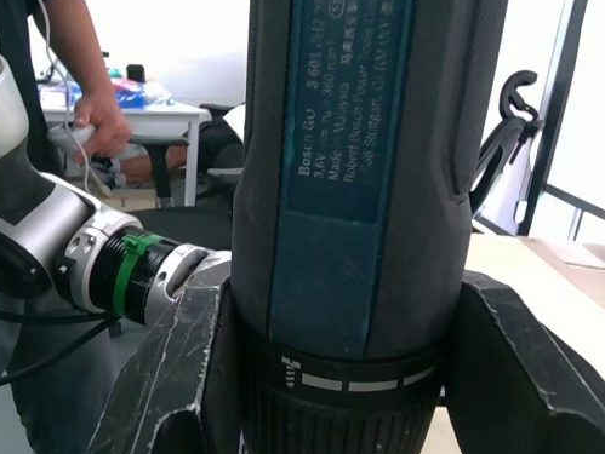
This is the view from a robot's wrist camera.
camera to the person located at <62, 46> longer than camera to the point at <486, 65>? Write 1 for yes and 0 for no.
1
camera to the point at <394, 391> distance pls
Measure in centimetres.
It's about 7.5 cm away.
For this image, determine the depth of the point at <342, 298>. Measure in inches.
It's roughly 2.7 in from the lens.
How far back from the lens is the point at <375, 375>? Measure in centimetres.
7.2 cm from the camera.
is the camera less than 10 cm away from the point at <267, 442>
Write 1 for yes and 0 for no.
1
